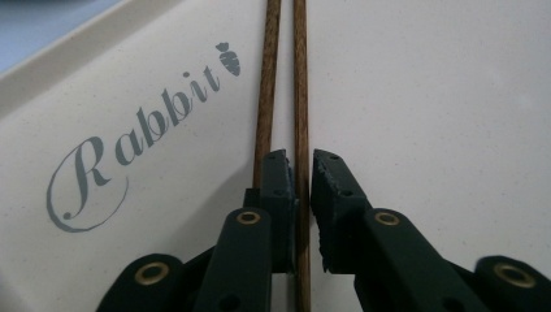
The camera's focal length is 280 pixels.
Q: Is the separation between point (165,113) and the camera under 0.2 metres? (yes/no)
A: yes
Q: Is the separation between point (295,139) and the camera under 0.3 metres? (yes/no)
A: yes
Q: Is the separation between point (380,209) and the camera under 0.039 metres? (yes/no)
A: no
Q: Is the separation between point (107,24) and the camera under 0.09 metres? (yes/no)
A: no
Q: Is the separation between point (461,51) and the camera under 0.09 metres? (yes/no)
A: no
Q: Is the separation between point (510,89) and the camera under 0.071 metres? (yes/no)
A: no
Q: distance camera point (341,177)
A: Point (341,177) appears at a camera distance of 0.080 metres.
